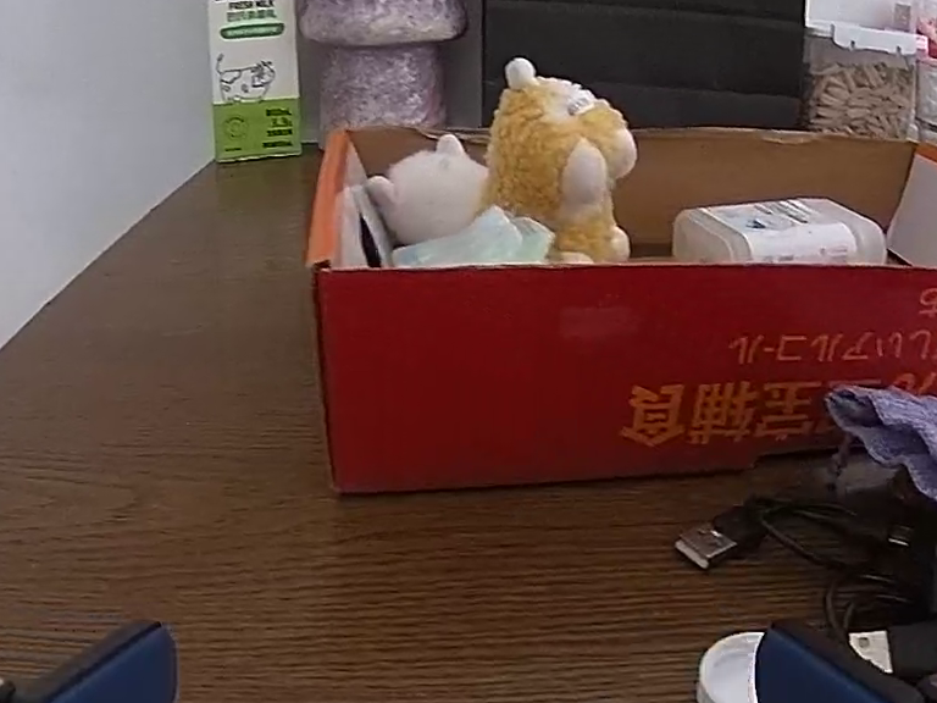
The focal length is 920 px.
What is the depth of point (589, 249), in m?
0.381
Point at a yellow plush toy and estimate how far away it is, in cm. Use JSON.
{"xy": [559, 145], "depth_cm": 34.3}
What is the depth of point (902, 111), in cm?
68.2
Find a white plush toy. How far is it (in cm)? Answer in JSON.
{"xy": [430, 194], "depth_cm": 41.1}
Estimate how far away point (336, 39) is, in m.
0.665
